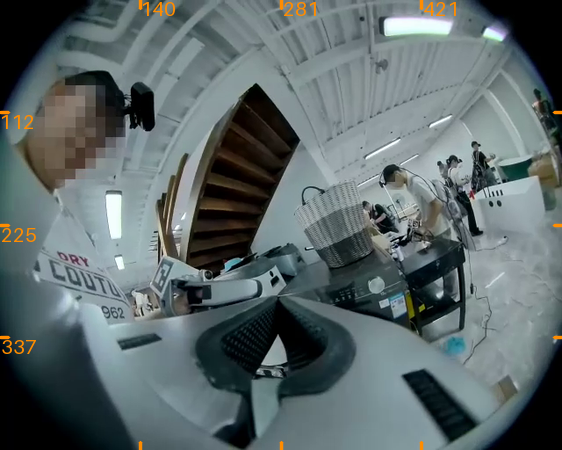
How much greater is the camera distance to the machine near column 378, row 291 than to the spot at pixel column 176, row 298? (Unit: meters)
Close to 0.26 m.
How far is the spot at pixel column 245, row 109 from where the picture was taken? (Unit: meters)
Estimated at 0.98 m.
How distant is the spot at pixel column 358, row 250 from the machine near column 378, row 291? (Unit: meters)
It comes to 0.25 m.
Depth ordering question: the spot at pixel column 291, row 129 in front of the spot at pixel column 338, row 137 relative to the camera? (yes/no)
Yes
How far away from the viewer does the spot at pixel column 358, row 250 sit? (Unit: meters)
About 0.62 m from the camera.
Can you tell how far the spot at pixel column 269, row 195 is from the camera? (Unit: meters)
Roughly 2.07 m.
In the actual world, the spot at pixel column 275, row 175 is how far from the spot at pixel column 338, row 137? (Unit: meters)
It comes to 1.52 m.
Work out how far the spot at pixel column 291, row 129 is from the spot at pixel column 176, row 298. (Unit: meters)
About 2.05 m.
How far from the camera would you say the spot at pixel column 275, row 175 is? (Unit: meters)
I'd estimate 2.03 m.
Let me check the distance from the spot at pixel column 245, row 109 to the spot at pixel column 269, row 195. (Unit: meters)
It's about 1.25 m.
